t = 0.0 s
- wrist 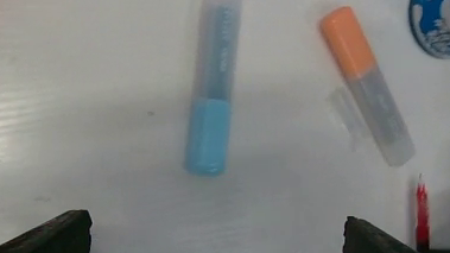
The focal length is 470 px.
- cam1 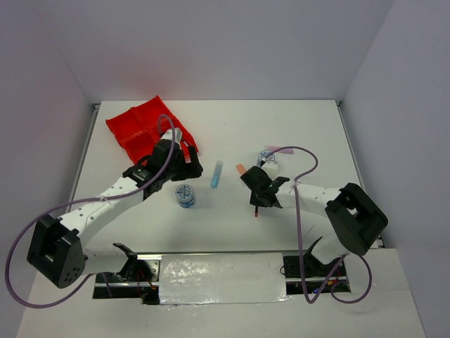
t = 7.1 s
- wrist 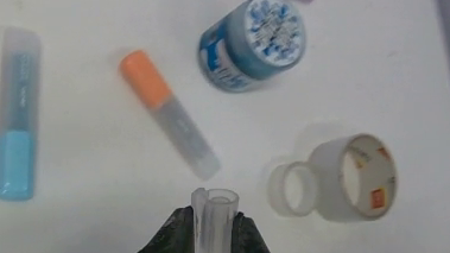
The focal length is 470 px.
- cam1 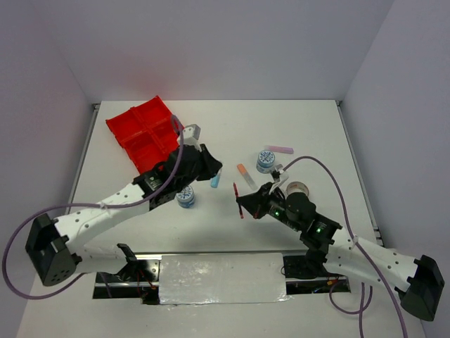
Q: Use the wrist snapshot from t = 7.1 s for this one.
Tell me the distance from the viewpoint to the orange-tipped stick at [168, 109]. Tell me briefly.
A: Somewhere near 370 mm.
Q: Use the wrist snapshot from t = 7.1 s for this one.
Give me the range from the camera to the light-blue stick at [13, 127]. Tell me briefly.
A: I'd estimate 307 mm.
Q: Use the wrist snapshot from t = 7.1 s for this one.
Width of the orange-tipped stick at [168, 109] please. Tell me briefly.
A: That'd be about 24 mm.
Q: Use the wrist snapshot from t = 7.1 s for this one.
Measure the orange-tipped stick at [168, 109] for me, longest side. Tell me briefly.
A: It's 119 mm long.
